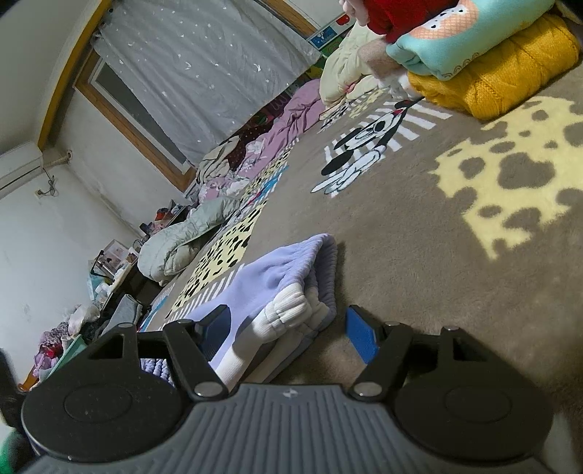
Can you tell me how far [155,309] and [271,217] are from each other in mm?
613

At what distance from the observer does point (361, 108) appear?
0.585 metres

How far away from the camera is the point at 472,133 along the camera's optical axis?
0.563 ft

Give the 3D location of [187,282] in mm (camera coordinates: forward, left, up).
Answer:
(665, 262, -92)

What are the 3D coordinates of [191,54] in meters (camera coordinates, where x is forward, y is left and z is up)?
(1.328, 0.622, 1.225)

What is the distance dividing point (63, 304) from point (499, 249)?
206.5cm

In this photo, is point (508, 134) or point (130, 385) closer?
point (130, 385)

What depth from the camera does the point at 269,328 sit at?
0.394 feet

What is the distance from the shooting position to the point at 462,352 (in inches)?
2.69

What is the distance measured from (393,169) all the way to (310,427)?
9.54 inches

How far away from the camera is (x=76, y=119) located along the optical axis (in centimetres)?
165.5

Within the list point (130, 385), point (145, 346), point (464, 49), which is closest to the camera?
point (130, 385)

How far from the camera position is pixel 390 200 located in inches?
8.09

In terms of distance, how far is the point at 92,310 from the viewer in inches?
51.56

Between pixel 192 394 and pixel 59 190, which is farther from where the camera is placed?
pixel 59 190

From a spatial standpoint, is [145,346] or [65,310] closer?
[145,346]

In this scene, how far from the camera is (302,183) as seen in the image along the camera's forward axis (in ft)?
1.519

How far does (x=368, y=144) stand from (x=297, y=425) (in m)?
0.371

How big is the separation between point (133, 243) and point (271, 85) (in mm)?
1734

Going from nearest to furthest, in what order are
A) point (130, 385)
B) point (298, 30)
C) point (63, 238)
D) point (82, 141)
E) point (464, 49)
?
point (130, 385) < point (464, 49) < point (298, 30) < point (63, 238) < point (82, 141)

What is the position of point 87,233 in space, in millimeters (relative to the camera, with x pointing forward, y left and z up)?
(1779, 1653, 106)

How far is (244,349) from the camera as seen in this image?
0.390ft

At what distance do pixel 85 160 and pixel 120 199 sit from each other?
538 mm
